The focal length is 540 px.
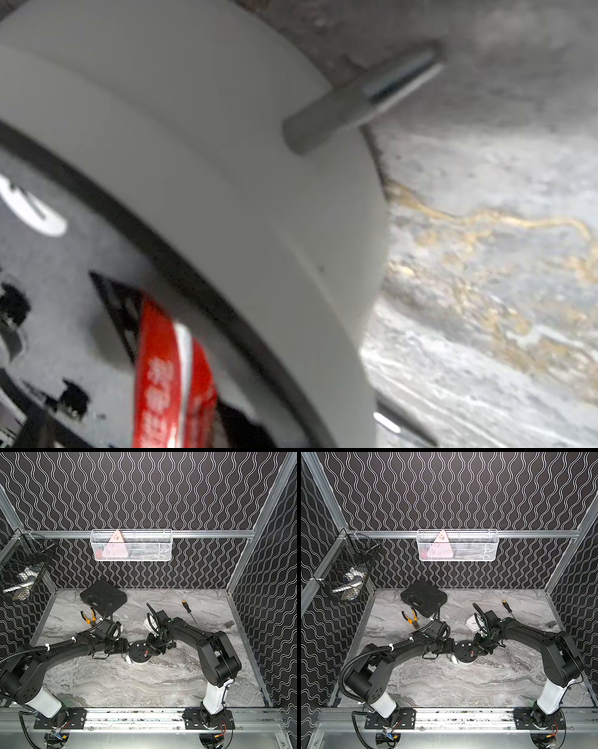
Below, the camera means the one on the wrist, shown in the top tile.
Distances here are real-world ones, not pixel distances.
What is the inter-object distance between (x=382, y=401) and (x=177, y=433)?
96 millimetres

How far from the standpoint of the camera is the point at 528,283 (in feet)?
0.393

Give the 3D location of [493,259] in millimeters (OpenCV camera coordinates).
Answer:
(34, 5, 119)

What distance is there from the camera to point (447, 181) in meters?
0.109

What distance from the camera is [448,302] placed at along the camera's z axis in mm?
132

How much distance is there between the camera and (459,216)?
0.114 m

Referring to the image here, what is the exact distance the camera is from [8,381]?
0.125 metres

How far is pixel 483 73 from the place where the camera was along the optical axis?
92mm

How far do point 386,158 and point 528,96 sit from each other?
1.01 inches

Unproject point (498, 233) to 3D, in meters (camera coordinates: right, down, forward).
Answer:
(0.034, 0.000, 0.114)

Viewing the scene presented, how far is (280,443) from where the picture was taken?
0.250 feet

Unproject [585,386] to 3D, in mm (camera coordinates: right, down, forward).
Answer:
(53, 28, 134)

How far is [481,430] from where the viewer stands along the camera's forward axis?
0.161 m

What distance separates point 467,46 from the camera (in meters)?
0.090
